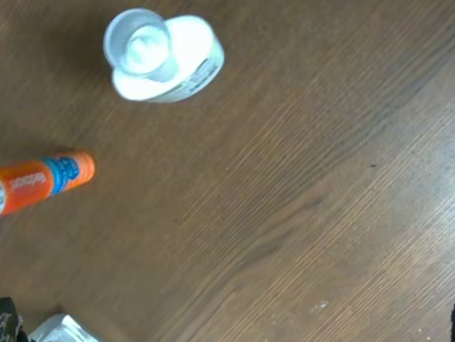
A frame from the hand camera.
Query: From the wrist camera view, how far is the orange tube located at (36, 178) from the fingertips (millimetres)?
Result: 193
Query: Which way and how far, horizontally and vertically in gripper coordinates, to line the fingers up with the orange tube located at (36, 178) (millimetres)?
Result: left: 112, down: 38
